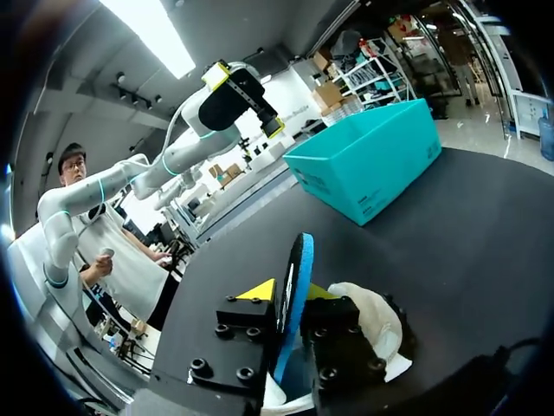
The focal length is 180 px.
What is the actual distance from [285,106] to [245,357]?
198.04 inches

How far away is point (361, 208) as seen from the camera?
296 mm

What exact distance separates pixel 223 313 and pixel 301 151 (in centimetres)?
59.2

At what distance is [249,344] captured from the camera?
5.8 centimetres

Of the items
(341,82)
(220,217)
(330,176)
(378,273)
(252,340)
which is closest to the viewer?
(252,340)

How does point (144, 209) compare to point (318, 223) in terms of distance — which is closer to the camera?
point (318, 223)

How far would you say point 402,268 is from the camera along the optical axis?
197mm

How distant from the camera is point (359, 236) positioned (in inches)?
11.69

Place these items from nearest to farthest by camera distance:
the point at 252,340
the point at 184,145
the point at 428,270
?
the point at 252,340 < the point at 428,270 < the point at 184,145

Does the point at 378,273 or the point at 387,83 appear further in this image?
the point at 387,83

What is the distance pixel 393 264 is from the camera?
211 mm

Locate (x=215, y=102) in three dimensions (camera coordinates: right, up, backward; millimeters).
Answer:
(-114, 172, -229)

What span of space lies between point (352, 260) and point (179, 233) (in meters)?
2.470

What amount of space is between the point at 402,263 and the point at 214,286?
18.25 inches

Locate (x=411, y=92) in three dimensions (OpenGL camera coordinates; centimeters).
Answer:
(215.6, 213.4, -212.2)

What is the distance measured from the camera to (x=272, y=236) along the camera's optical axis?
49.8cm

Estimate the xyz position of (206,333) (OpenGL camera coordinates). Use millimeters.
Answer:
(-179, -258, -301)

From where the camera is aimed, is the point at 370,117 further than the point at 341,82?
No

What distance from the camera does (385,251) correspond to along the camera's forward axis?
0.776 ft

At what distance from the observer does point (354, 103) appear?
2.258m

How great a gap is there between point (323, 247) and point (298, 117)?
186.24 inches

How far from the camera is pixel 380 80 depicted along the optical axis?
2.259m

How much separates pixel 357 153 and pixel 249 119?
4.600m
